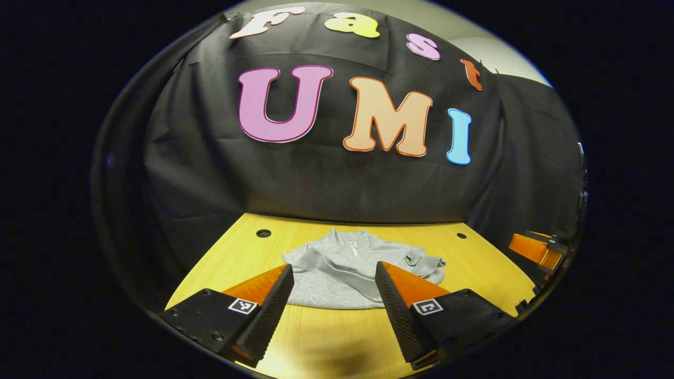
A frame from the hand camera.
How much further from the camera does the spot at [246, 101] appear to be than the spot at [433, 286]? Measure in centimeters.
32.7 centimeters
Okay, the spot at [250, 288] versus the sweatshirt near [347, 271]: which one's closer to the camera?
the spot at [250, 288]
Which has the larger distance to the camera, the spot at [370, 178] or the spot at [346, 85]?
the spot at [370, 178]
